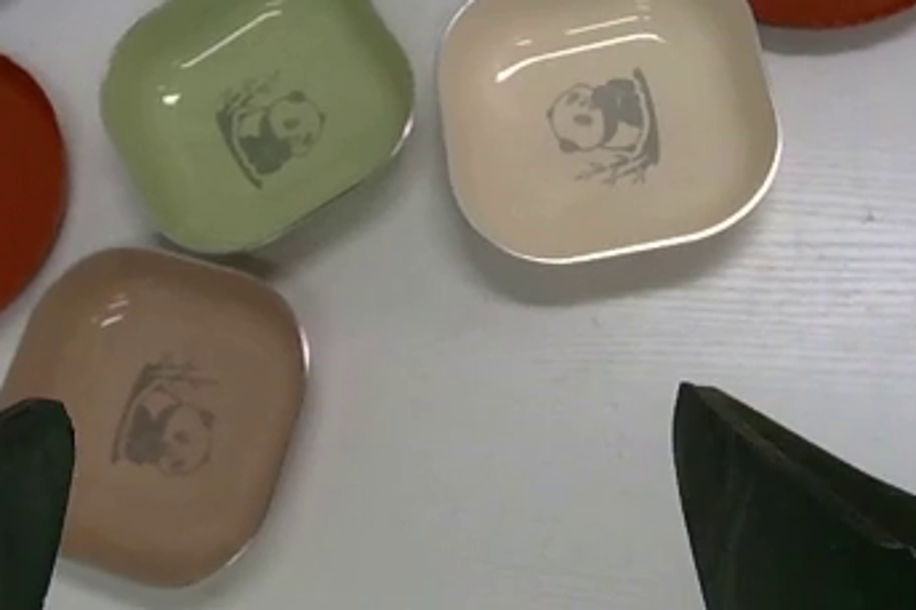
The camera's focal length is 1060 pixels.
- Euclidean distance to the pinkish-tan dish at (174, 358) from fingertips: 15 inches
